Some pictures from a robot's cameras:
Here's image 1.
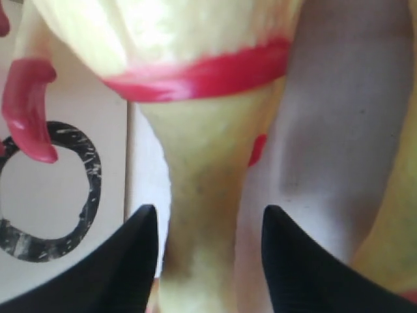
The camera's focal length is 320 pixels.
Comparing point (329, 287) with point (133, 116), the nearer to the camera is point (329, 287).
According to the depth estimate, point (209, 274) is 10 cm from the camera.
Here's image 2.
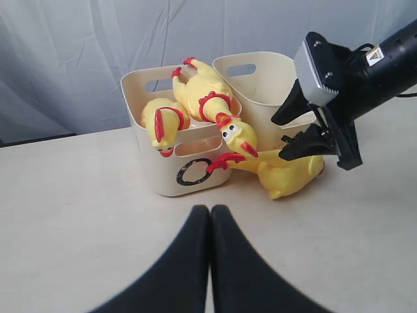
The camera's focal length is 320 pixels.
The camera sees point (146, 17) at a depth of 76 cm.
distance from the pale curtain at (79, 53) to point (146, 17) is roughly 18 cm
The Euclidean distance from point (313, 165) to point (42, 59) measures 66 cm.
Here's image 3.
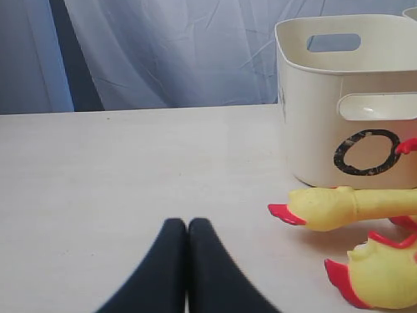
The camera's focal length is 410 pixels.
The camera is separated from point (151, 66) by 91 cm.
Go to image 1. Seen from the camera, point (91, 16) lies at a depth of 7 cm.
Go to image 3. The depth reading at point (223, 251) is 10 cm.
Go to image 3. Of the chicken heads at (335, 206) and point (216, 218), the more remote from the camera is point (216, 218).
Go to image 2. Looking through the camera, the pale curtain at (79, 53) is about 78 cm away.
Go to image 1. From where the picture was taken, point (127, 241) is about 9 cm away.
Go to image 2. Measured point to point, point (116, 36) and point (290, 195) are 54 cm apart.
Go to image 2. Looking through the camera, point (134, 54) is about 81 cm away.
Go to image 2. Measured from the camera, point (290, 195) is 57 cm away.
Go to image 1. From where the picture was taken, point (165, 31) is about 7 cm away.
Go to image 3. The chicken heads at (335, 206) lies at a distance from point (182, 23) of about 56 cm.
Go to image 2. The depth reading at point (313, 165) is 55 cm.
